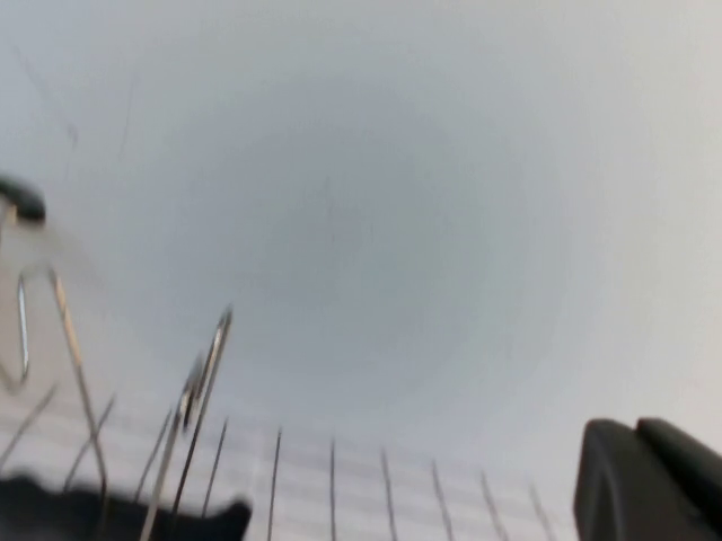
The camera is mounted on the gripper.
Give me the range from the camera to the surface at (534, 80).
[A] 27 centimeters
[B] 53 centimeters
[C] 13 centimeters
B
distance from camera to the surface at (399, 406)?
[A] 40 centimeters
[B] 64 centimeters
B
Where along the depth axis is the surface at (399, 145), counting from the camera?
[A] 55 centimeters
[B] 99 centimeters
A
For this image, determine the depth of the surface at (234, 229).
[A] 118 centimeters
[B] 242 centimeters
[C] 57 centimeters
C
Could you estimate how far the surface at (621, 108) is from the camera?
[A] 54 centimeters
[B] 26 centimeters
A
